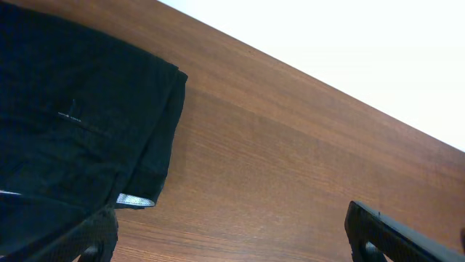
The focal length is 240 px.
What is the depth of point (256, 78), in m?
0.508
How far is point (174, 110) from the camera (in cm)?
37.2
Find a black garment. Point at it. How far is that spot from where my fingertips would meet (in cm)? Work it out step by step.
Where the fingertips would meet: pixel (231, 215), depth ~ 9.5 cm
Black garment: pixel (92, 94), depth ~ 31.4 cm
Forward = object depth - fingertip depth = 31.4 - 9.5 = 21.9 cm
Right of the fingertips ~ -18.8 cm
Down from the fingertips ~ -8.4 cm
Total distance = sqrt(forward**2 + right**2 + down**2) = sqrt(21.9**2 + (-18.8)**2 + (-8.4)**2) = 30.1 cm
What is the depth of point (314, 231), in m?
0.461
